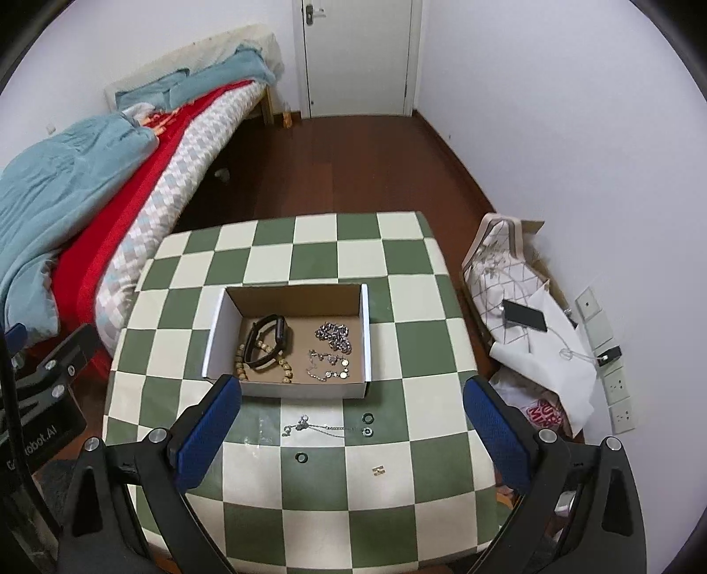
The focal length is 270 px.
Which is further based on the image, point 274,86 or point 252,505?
point 274,86

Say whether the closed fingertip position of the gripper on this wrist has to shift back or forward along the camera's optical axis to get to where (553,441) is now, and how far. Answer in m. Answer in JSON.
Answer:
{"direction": "back", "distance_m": 0.071}

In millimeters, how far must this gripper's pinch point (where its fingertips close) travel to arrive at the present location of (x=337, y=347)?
218

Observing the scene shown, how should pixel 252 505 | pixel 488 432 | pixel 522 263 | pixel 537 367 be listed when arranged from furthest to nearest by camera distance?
pixel 522 263 → pixel 537 367 → pixel 252 505 → pixel 488 432

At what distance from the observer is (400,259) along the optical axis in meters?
0.431

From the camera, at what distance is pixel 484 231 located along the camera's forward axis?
70.6 centimetres

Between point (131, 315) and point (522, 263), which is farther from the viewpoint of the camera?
point (522, 263)

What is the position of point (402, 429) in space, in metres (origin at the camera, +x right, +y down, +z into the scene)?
(0.060, 0.153, 0.291)

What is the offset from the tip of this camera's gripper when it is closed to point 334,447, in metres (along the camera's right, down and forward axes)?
(-0.020, 0.132, 0.151)

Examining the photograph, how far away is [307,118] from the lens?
1.879 metres

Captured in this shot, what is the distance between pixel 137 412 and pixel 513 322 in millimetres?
821

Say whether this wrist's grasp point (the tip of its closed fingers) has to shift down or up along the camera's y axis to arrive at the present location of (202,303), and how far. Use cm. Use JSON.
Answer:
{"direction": "up", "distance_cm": 3.0}

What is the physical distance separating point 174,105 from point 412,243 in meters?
1.795

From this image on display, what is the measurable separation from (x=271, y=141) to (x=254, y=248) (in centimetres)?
161.7

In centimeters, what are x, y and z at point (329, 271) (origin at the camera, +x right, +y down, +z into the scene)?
(-3.4, -4.4, 41.7)

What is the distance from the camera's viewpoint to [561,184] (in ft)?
2.065

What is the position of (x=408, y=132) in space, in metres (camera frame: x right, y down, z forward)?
(0.420, -1.240, 1.707)

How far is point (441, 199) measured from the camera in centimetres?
123.8

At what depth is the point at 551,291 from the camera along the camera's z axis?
2.305ft

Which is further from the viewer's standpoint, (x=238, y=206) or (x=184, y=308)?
(x=238, y=206)

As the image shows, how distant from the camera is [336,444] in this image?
28.2 cm

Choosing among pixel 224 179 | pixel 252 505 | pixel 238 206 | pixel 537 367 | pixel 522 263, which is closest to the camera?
pixel 252 505

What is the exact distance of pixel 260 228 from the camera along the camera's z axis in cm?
47.4

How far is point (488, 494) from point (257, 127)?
8.112 ft

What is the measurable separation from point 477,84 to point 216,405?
155.2 cm

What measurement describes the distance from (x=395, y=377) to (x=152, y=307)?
0.413m

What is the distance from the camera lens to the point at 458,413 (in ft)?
0.980
